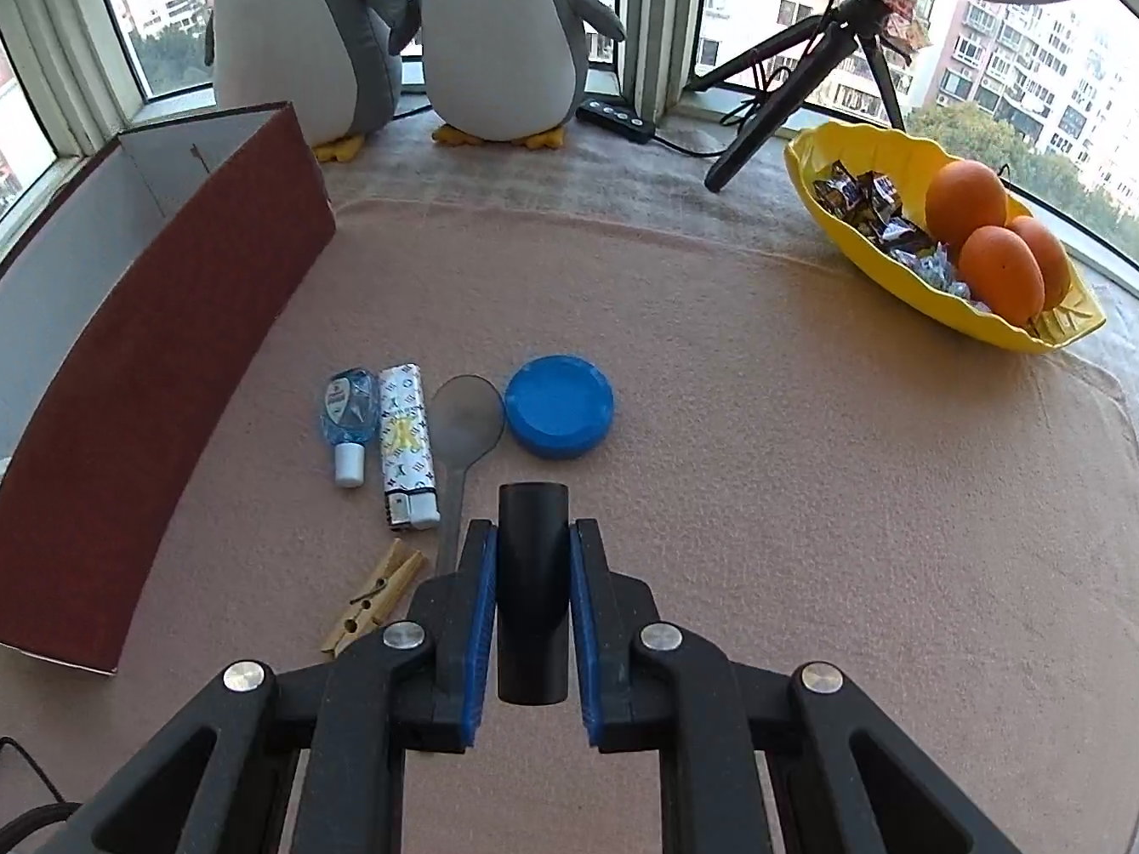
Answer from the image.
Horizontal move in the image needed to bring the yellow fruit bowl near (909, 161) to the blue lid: left.
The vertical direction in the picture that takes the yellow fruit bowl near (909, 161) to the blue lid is down.
